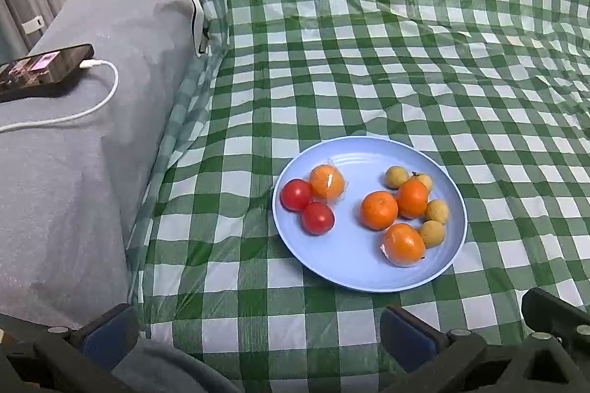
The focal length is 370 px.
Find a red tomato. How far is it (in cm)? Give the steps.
Location: (295, 196)
Opposite edges: (287, 208), (304, 181)
Apparent size = sqrt((304 - 287)^2 + (208 - 181)^2) = 32 px
Actual size: about 3.2 cm
Depth = focal length * actual size / apparent size = 370 * 3.2 / 32 = 37.0 cm
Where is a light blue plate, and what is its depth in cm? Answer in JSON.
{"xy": [345, 255], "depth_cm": 33.9}
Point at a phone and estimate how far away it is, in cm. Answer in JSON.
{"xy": [44, 74], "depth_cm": 29.8}
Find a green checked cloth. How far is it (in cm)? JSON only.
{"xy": [493, 28], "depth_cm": 55.7}
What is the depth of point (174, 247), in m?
0.35
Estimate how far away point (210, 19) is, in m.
0.55
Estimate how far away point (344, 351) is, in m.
0.29
